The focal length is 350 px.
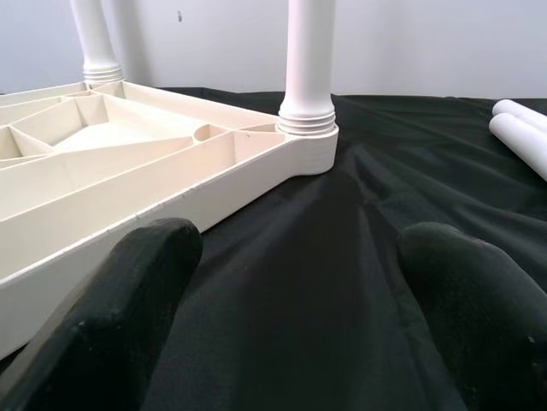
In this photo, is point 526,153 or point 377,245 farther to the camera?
point 526,153

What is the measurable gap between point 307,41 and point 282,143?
0.232ft

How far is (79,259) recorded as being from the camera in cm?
14.0

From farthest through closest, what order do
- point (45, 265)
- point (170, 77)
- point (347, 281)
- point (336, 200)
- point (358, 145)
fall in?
point (170, 77), point (358, 145), point (336, 200), point (347, 281), point (45, 265)

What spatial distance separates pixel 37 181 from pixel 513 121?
1.272ft

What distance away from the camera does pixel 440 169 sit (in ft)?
0.920

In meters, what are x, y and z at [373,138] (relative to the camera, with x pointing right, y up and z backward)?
(0.101, 0.062, -0.345)

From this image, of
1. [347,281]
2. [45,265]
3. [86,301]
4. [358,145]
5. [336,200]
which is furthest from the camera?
[358,145]

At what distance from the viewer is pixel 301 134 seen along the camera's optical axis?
26.2cm

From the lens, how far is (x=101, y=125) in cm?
38.8

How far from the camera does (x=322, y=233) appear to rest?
0.665 feet

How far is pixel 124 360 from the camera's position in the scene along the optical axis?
6.0 cm

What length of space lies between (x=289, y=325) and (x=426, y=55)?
44.1 centimetres

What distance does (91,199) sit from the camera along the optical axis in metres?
0.189

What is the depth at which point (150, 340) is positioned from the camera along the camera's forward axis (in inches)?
2.68

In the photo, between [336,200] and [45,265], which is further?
[336,200]

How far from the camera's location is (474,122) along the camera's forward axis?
39.0 cm

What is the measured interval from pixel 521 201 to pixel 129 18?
483mm

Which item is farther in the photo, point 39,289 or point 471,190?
point 471,190

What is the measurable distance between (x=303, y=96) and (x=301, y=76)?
1.4cm

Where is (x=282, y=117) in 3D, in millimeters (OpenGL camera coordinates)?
(8, 65, -269)

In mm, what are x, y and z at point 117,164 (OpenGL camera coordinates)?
(-109, 25, -245)
